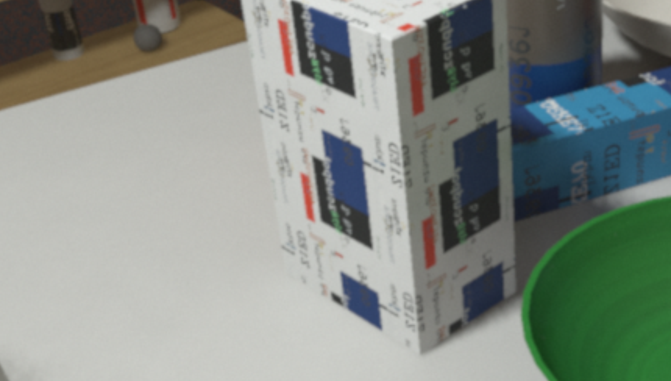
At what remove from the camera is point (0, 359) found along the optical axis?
0.575 metres

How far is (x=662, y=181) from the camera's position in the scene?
0.644 metres

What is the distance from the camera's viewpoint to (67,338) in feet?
1.916

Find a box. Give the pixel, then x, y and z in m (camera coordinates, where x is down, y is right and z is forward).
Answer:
(387, 135), at (-0.022, 0.021, 0.491)

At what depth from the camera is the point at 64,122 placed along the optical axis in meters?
0.778

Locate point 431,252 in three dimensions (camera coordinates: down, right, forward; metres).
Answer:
(0.026, 0.041, 0.522)

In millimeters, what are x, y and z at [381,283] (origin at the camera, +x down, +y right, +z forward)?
(41, 21, 542)

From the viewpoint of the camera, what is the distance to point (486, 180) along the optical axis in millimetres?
530

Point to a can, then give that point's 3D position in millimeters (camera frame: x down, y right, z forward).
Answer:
(548, 0), at (-98, 110, 627)

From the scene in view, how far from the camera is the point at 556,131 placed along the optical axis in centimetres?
61.4

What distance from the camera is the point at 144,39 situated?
6.117ft

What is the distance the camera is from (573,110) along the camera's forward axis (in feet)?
2.074
